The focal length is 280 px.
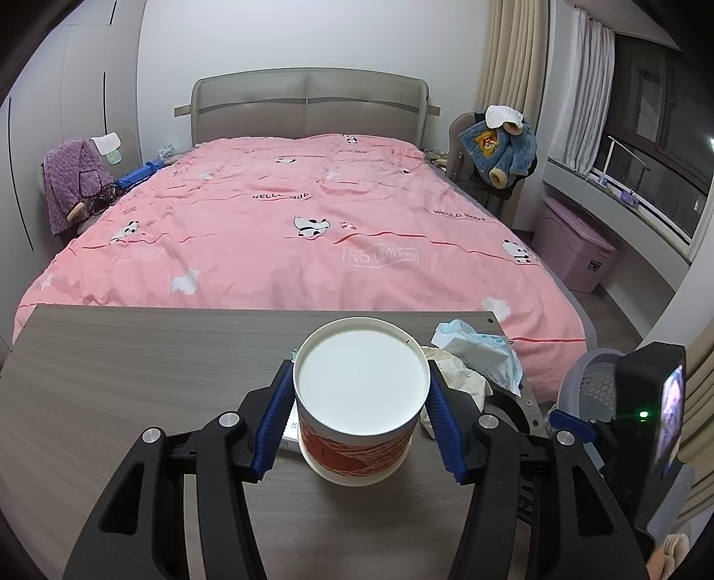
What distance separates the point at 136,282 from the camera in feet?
1.356

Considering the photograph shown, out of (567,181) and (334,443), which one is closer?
(334,443)

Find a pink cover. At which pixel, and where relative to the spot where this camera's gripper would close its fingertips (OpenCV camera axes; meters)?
(313, 223), offset (-0.102, -0.219, 0.468)

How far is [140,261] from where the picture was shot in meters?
0.459

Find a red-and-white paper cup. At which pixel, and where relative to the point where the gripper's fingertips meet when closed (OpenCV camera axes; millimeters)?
(357, 388), offset (0, -4, -33)

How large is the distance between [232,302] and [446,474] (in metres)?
0.360

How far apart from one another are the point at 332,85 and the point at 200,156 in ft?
3.627

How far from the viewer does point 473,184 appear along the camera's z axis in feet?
4.719

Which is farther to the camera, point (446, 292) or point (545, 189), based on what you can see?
point (545, 189)

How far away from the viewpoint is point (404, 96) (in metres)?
1.666

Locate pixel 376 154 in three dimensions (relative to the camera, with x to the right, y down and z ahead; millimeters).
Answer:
(103, -835, 1364)

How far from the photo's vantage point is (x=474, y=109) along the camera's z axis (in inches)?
73.03

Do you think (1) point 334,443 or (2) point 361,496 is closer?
(1) point 334,443

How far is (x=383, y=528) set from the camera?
147 mm

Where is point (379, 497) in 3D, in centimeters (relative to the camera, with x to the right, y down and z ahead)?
(1.5, 14.1, 16.5)

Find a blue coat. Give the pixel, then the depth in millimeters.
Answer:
(500, 147), 1130 millimeters

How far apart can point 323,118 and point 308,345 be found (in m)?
2.137

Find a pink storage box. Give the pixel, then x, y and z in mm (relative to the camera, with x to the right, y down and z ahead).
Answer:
[575, 250], at (1411, -357, 1350)

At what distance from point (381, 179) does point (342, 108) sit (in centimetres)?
121.6

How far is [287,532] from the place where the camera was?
0.138 m

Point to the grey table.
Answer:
[134,357]

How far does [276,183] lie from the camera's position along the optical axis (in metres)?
0.828
